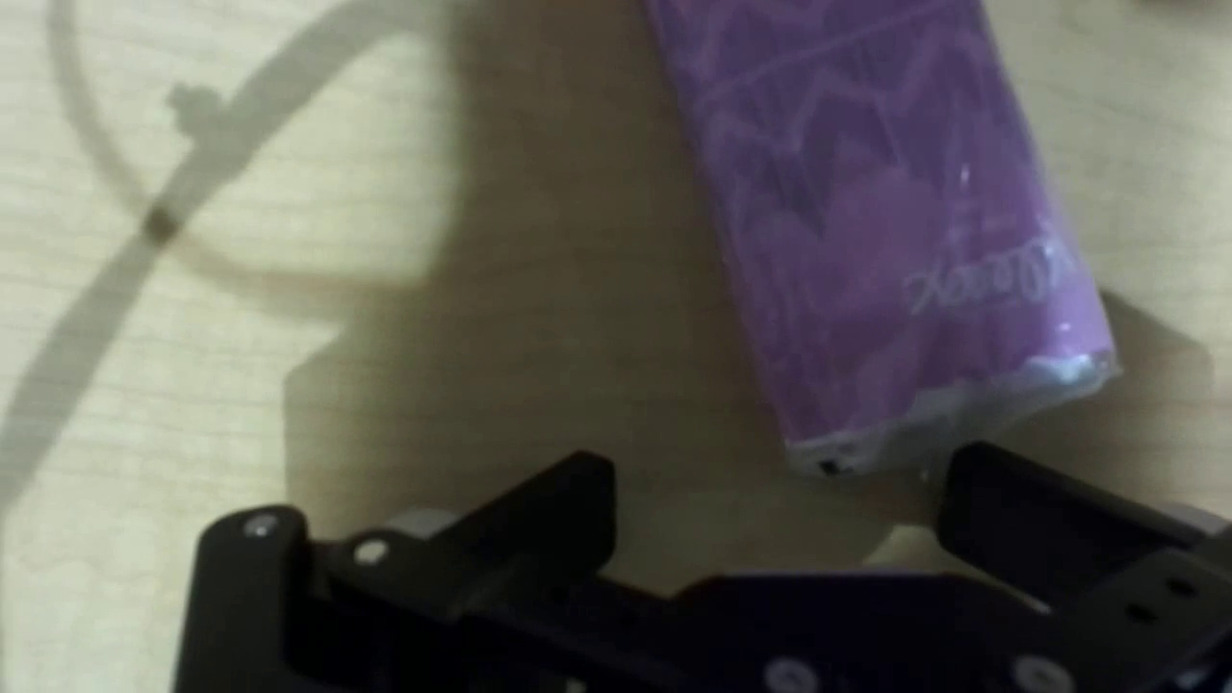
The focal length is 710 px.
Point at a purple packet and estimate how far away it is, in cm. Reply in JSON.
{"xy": [921, 311], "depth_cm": 11.3}
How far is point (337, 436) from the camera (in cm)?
13.0
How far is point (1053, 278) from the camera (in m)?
0.112
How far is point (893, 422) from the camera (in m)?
0.115
